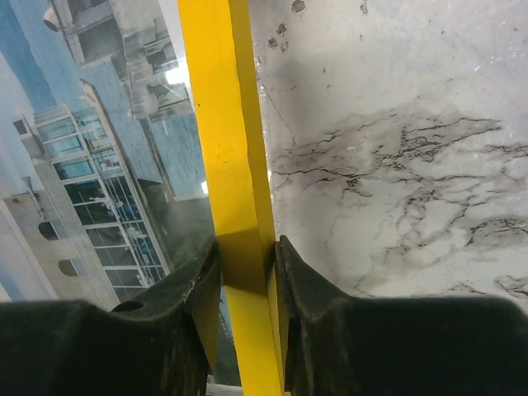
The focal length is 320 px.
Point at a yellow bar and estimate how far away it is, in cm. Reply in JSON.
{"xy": [215, 26], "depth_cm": 10.8}
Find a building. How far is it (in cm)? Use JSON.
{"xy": [124, 32], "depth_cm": 16.8}
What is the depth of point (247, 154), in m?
0.117
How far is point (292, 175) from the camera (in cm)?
17.6
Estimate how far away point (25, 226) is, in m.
0.265
